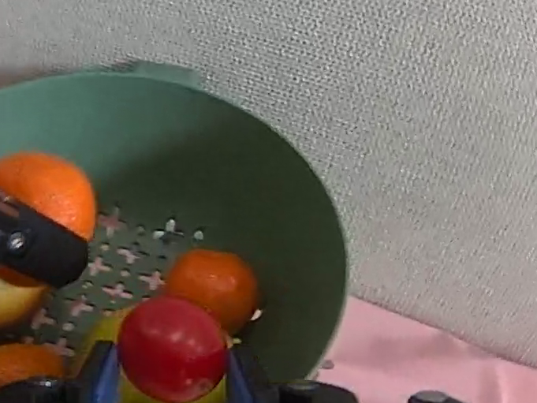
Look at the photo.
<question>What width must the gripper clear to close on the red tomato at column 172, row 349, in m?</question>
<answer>Roughly 0.028 m.</answer>
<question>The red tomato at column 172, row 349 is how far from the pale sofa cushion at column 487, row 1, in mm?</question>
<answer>Estimated: 211 mm.</answer>
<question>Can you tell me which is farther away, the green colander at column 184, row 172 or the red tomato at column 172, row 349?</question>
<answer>The farther one is the green colander.</answer>
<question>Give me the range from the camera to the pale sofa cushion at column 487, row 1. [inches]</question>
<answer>Its depth is about 9.0 in.</answer>
